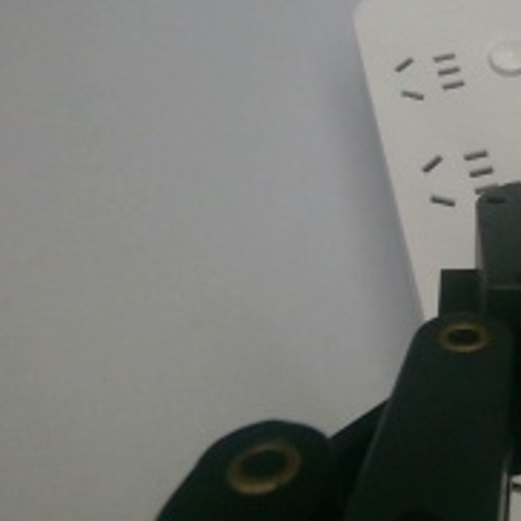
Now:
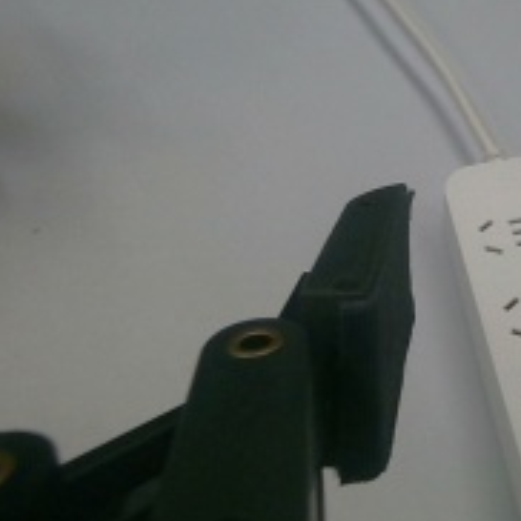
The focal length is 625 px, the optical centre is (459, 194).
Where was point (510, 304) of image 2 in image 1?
[431, 165]
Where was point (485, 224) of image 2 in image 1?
[403, 63]
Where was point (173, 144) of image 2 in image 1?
out of view
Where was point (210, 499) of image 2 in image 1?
on the gripper
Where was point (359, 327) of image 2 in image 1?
on the gripper
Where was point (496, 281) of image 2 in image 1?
[414, 136]
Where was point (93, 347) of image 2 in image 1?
out of view
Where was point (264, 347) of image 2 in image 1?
on the gripper
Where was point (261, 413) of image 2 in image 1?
on the gripper
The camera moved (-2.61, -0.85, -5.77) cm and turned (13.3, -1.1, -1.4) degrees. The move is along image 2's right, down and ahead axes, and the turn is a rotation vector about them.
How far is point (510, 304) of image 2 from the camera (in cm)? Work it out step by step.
In image 1: (431, 165)
Lens distortion: small
Corrected for the turn = (431, 165) rotated by (-13.3, 1.1, 1.4) degrees = (442, 311)
Shift in x = 442 − 510 = -68 px
Pixels from centre = 442 − 459 = -17 px
Depth = (focal length × move right − pixels from centre × move ahead) / shift = (625 × (-2.61) − (-17) × (-5.77)) / (-68) = (-1631.25 − 98.09) / (-68) = -1729.34 / (-68) = 25.4 cm
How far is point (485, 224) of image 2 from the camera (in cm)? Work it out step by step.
In image 1: (403, 63)
Lens distortion: small
Corrected for the turn = (403, 63) rotated by (-13.3, 1.1, 1.4) degrees = (418, 209)
Shift in x = 418 − 485 = -67 px
Pixels from centre = 418 − 459 = -41 px
Depth = (focal length × move right − pixels from centre × move ahead) / shift = (625 × (-2.61) − (-41) × (-5.77)) / (-67) = (-1631.25 − 236.57) / (-67) = -1867.82 / (-67) = 27.9 cm
